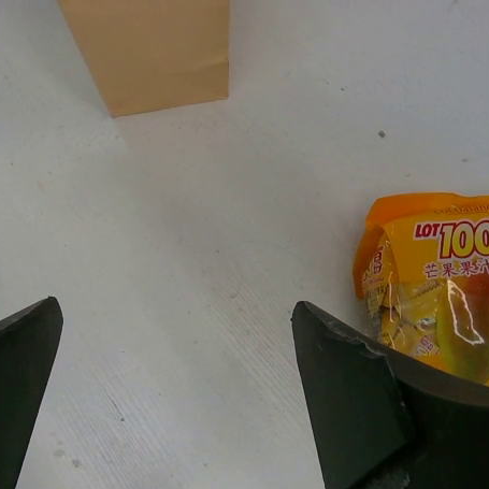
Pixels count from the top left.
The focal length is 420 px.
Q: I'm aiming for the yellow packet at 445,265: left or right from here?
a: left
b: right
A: b
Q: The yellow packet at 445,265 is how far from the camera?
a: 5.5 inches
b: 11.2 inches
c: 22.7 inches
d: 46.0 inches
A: b
